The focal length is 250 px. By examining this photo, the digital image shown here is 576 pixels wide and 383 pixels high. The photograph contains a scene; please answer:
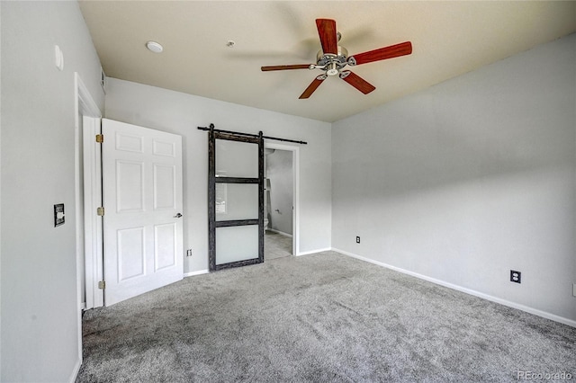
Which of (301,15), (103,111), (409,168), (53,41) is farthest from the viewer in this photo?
(409,168)

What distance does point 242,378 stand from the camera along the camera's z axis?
1581mm

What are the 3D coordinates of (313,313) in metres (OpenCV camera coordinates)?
(0.25, 1.19, 2.39)

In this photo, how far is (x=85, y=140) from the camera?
243 cm

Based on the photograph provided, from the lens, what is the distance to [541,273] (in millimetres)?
2336

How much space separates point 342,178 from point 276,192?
3.01 meters

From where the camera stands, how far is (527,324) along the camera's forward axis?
2.20 metres

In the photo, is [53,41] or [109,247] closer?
[53,41]

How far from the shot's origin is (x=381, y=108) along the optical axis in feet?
12.6

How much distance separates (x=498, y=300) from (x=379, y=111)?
285 centimetres

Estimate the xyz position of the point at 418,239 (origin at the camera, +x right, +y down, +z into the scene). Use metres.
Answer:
(1.79, 0.66, 3.36)

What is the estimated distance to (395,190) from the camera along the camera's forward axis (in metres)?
3.64

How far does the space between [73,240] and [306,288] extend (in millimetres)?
2307

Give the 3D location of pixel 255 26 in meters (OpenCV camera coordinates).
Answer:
(-0.27, -1.38, 2.05)

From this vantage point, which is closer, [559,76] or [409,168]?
[559,76]

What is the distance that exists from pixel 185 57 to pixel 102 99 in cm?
112

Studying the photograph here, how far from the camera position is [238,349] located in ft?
6.07

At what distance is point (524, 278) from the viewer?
2.44 meters

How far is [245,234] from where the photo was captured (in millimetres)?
3906

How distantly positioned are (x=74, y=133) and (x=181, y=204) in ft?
5.41

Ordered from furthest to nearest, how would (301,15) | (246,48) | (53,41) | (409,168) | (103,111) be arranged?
(409,168) > (103,111) > (246,48) > (301,15) > (53,41)

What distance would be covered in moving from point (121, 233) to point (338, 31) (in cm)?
293

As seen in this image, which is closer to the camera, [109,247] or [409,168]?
[109,247]
